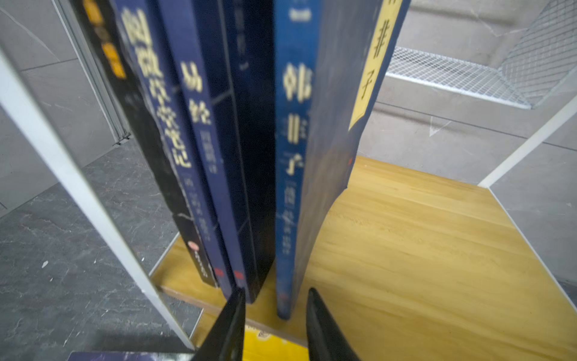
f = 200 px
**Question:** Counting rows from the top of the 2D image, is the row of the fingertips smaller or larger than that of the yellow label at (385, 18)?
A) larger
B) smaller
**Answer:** A) larger

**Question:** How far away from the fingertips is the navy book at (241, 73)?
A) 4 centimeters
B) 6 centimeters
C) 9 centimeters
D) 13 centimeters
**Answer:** C) 9 centimeters

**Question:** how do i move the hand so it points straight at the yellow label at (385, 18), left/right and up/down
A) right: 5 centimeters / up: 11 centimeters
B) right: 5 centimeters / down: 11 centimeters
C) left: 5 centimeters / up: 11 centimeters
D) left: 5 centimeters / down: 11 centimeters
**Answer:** A) right: 5 centimeters / up: 11 centimeters

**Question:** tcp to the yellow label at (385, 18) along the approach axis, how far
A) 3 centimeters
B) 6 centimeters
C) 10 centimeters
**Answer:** B) 6 centimeters

